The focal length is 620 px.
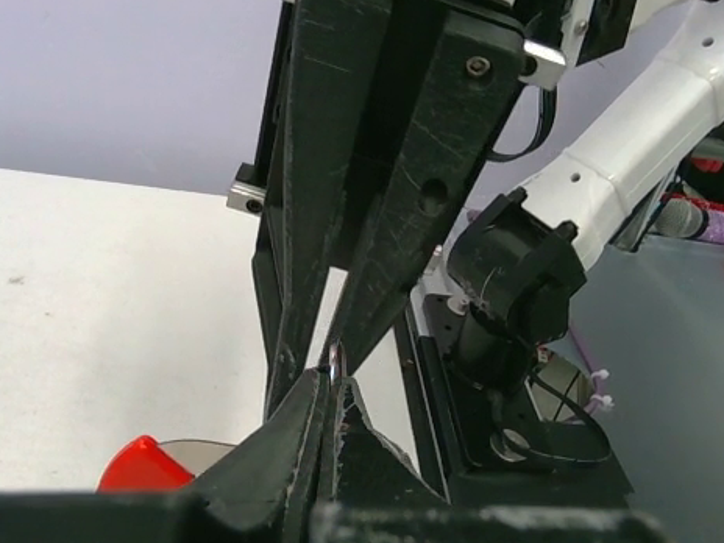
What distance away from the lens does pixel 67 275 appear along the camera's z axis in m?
0.513

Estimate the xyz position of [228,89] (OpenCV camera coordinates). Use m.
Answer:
(-0.139, -0.188, 0.649)

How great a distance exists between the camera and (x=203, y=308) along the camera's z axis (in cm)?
51.4

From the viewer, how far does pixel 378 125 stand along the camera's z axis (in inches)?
7.16

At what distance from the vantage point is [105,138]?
0.664 metres

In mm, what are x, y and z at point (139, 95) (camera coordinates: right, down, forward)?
(-231, -181, 644)

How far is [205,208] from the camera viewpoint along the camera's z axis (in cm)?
64.2

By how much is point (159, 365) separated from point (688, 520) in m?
0.404

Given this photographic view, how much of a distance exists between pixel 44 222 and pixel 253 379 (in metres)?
0.270

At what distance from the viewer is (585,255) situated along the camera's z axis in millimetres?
412

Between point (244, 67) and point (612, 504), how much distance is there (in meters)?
0.522

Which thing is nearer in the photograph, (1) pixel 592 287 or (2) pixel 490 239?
(2) pixel 490 239

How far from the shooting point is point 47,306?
1.568ft

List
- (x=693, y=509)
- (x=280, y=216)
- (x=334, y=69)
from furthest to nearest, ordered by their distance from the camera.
1. (x=693, y=509)
2. (x=280, y=216)
3. (x=334, y=69)

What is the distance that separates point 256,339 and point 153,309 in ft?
0.292

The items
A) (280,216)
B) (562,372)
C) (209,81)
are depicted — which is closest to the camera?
(280,216)

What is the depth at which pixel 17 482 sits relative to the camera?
35.1 cm

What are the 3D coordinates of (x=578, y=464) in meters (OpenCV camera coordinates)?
(0.158, 0.141, 0.440)

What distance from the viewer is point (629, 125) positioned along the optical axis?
0.411m

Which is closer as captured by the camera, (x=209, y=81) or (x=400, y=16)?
(x=400, y=16)

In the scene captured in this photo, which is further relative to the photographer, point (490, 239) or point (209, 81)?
point (209, 81)

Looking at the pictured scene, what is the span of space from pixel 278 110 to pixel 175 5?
0.477 m

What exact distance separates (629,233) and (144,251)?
1.833 feet
